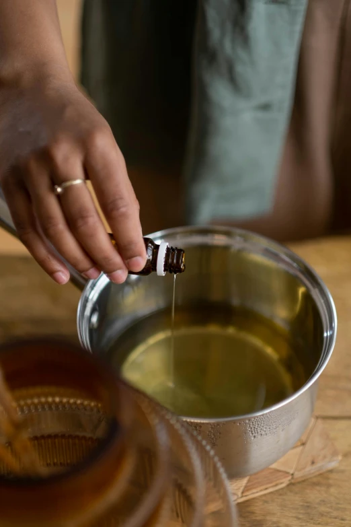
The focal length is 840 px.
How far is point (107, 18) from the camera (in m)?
0.677
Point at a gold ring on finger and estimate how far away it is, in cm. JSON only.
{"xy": [66, 185], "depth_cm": 46.4}
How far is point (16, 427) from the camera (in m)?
0.364
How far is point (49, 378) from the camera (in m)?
0.344
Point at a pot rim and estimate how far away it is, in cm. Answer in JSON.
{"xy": [262, 250], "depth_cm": 58.2}
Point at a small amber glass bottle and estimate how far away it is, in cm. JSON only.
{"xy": [161, 258], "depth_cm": 49.9}
